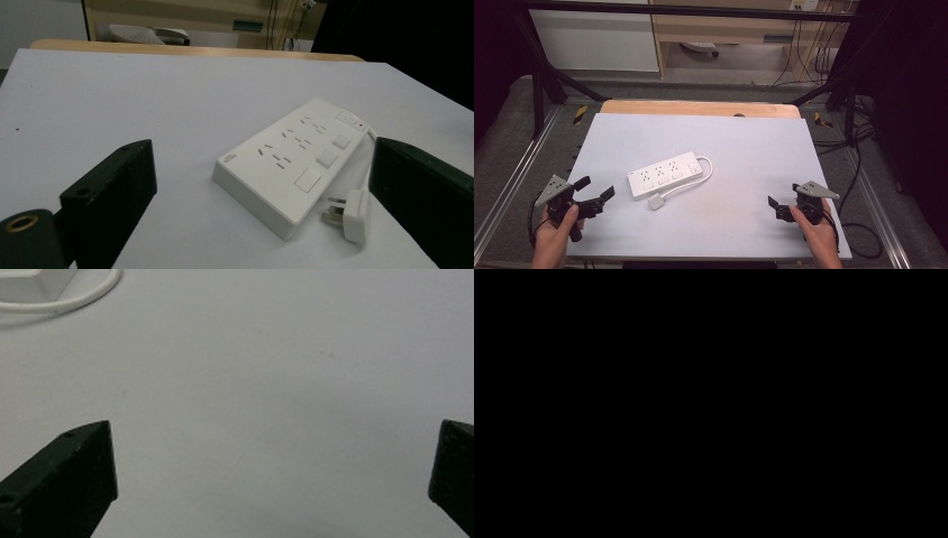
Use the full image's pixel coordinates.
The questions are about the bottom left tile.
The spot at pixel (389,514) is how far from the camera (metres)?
0.133 metres
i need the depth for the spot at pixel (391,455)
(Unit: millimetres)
151 millimetres
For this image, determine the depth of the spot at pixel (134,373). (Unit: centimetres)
20.1 centimetres
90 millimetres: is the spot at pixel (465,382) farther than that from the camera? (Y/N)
Y
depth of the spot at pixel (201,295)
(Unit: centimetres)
25.0 centimetres
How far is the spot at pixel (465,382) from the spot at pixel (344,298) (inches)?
3.7 inches
